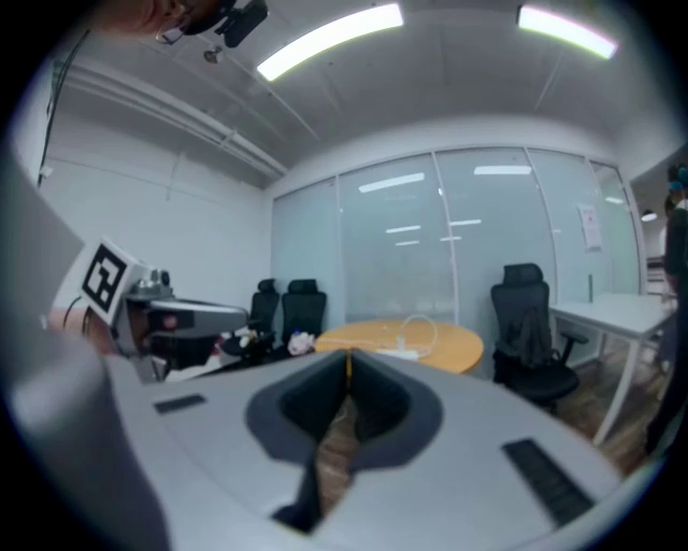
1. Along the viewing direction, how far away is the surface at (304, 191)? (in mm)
1981 mm
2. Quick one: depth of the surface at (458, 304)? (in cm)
120.2 cm
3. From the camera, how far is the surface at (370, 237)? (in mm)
1580 mm
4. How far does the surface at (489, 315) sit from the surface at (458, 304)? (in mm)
302 mm
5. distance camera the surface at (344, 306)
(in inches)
65.1 in
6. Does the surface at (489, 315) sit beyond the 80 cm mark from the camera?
yes
